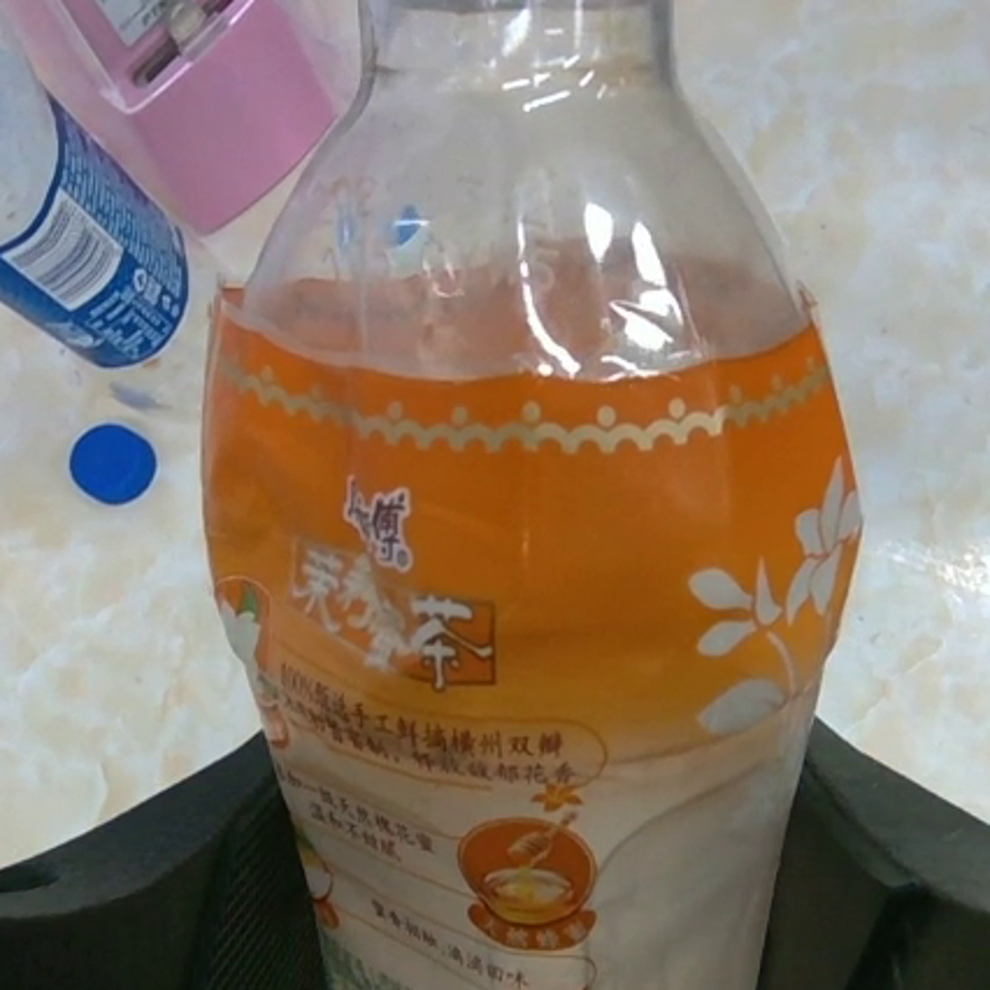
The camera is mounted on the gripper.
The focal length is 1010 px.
Input: If a cloth is pulled across the picture starting from the right edge, which gets covered first: the blue cap at <112, 463> or the orange bottle at <533, 535>?
Output: The orange bottle
Input: Which way does the blue cap at <112, 463> travel if it's shoved inward, toward the photo's middle, right or left?
Output: Right
Input: Suppose someone stood far beyond both objects, looking straight back toward the camera. Which would be farther from them, the blue cap at <112, 463> or the orange bottle at <533, 535>?
Output: The orange bottle
